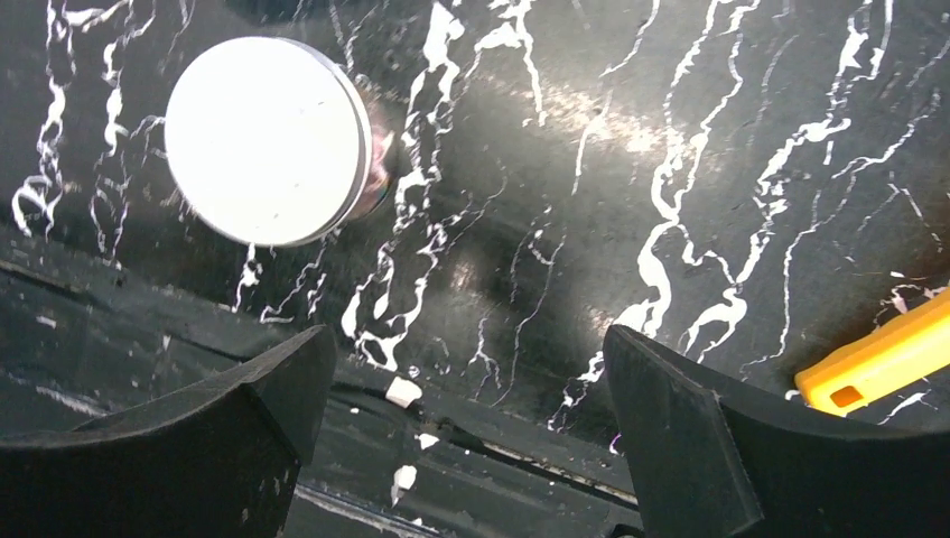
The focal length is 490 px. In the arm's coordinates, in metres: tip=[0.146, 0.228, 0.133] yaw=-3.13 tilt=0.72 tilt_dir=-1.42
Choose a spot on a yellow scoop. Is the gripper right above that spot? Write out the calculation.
Yellow scoop: pixel (902, 352)
Spot straight below the gripper: (496, 273)
Error right in the image ≈ 0.195 m
Error up in the image ≈ -0.033 m
Image right, in the arm's axes = (cos(yaw), sin(yaw)) = (cos(-3.13), sin(-3.13)) = (-1.000, -0.012)
Image up, in the arm's axes = (-sin(yaw), cos(yaw)) = (0.012, -1.000)
Move = error right × image right + error up × image up = 0.195 × (-1.000, -0.012) + (-0.033) × (0.012, -1.000) = (-0.195, 0.031) m
Goal = tip + move = (0.146, 0.228) + (-0.195, 0.031) = (-0.049, 0.259) m
Distance to move = √((-0.195)² + 0.031²) = 0.197 m
Lined up (within 0.02 m)? 0.197 ≥ 0.02, so no
